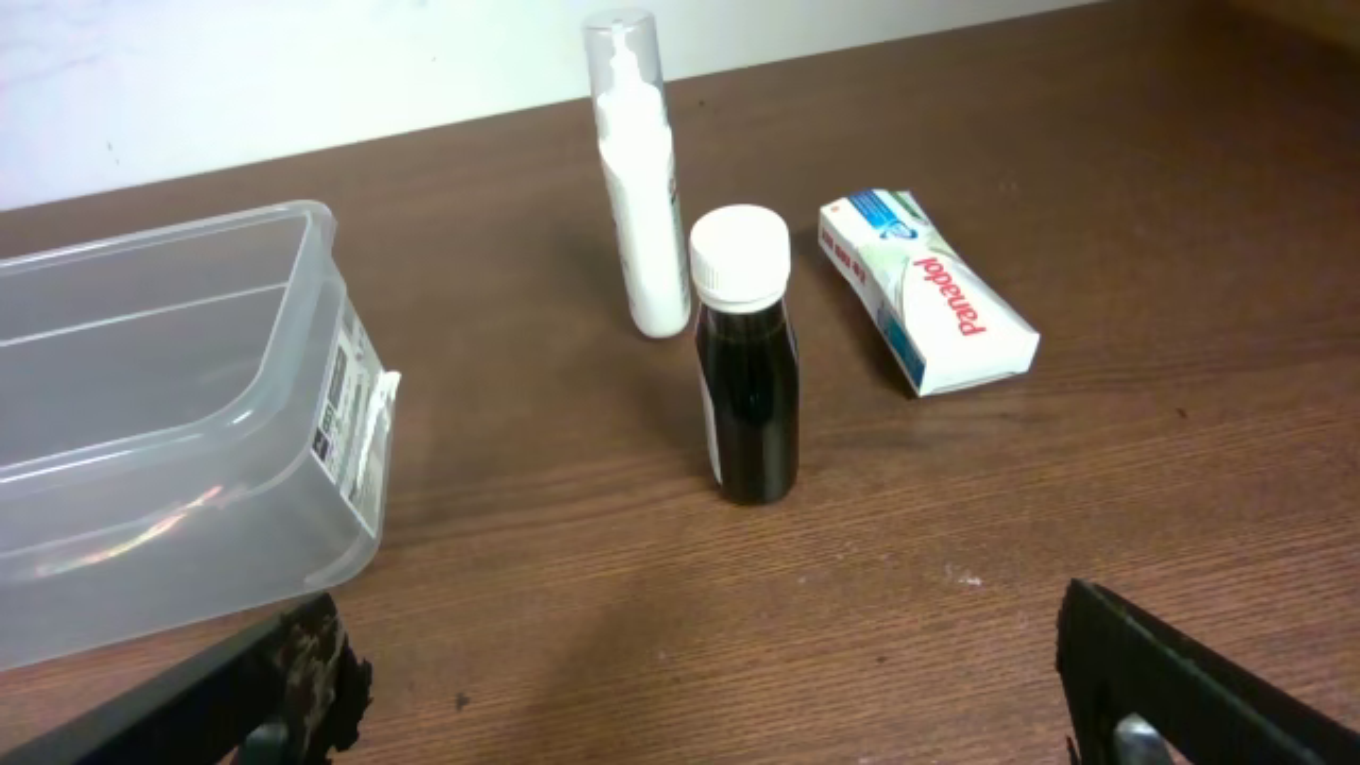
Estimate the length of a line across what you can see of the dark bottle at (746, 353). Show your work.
Physical span ≈ 3.2 cm
Edge pixels: (698, 357), (796, 350)
Apparent span = √((796 - 698)² + (357 - 350)²) = 98 px
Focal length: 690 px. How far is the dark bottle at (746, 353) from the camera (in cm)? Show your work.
Depth = focal length · physical span / apparent span = 690 · 3.2 / 98 = 22.5 cm
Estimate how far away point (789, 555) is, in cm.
25.2
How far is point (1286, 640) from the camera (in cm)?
21.2
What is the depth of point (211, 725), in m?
0.065
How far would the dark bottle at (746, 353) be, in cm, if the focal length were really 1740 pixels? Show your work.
Depth = focal length · physical span / apparent span = 1740 · 3.2 / 98 = 56.8 cm
